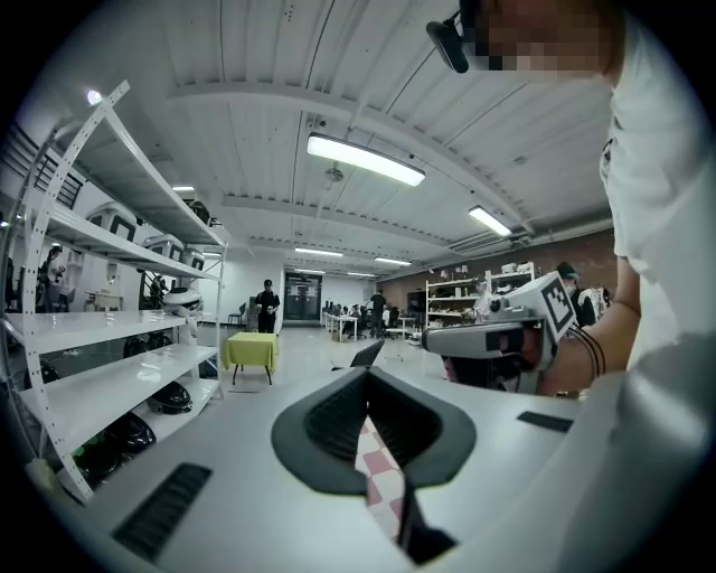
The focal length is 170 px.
- I want to know how far the spot at column 464, row 229 is from the camera. (Unit: m) Round it.
= 3.4
- How long would a straight line from the spot at column 464, row 229 to the spot at column 374, row 233 be in m? Round it.
= 2.1
- How far back from the lens is the spot at column 269, row 193 in m? Round it.
= 2.4
- which of the spot at column 454, row 238 and the spot at column 417, row 249 does the camera see from farther away
= spot at column 417, row 249
- What depth would a depth sensor at the camera report for the spot at column 308, row 354 in m? Round it.
= 3.6
- For this image, is the spot at column 288, row 304 less than 9.3 meters away from the camera? Yes or no?
= Yes
